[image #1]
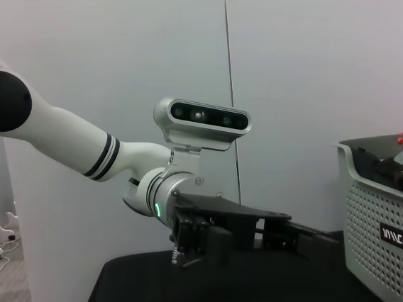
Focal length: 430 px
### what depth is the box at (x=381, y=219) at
Roughly 0.540 m.

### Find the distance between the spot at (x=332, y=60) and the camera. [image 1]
I'd say 0.825 m.

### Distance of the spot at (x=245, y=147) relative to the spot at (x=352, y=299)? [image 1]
Somewhere around 0.339 m.

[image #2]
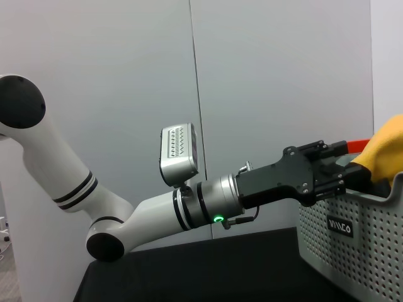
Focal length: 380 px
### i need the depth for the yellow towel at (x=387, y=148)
Looks like 0.470 m.

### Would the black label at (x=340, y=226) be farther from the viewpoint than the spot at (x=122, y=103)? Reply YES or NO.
NO.

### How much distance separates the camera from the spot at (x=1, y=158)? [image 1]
Its depth is about 3.932 m.

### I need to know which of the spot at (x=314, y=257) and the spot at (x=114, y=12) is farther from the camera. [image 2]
The spot at (x=114, y=12), by depth.

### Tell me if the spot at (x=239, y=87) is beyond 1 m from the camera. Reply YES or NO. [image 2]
NO.

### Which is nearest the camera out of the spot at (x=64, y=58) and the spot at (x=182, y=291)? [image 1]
The closer one is the spot at (x=182, y=291).

